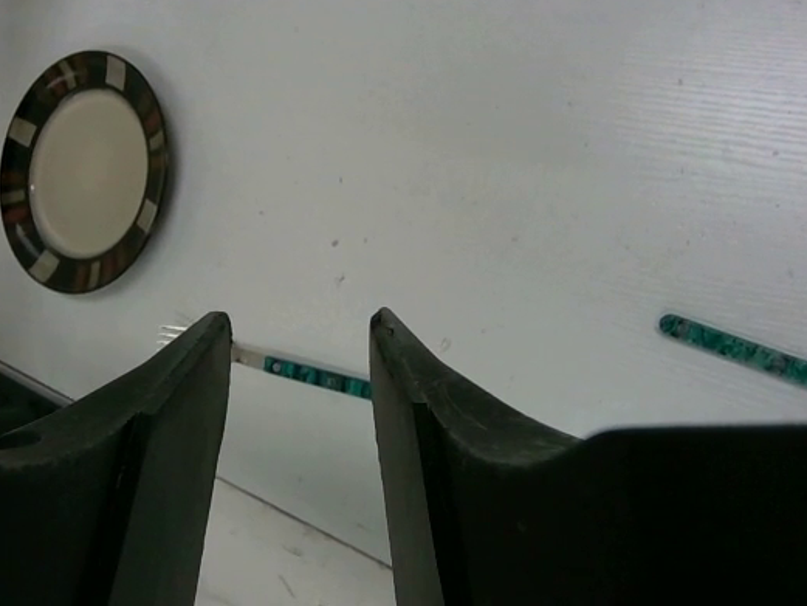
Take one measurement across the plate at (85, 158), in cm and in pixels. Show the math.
Actual span ≈ 21.8 cm
Edge pixels: (53, 288), (112, 55)
Span in pixels = sqrt((112 - 53)^2 + (288 - 55)^2) = 240 px
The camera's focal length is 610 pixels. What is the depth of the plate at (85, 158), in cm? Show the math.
Depth = focal length * actual span / span in pixels = 610 * 21.8 / 240 = 55.4 cm
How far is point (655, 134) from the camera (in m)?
0.351
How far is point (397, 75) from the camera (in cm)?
43.2
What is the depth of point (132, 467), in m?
0.071
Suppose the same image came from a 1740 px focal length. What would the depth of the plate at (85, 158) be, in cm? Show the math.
Depth = focal length * actual span / span in pixels = 1740 * 21.8 / 240 = 158.1 cm
